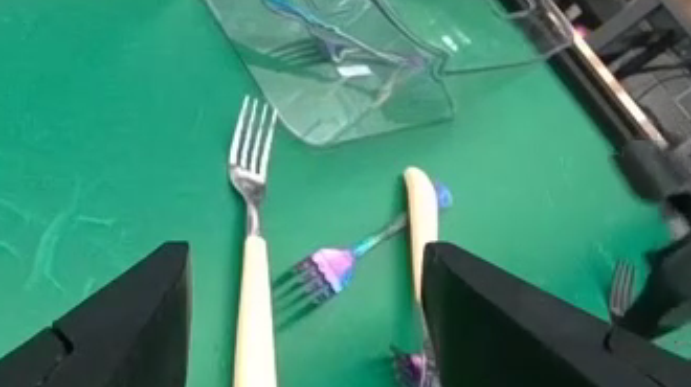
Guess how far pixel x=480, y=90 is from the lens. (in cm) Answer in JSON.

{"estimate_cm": 63.2}

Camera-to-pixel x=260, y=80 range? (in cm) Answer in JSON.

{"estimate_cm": 41.9}

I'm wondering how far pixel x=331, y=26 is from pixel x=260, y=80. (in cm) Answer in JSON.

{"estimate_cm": 6.1}

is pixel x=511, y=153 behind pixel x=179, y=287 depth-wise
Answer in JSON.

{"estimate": true}

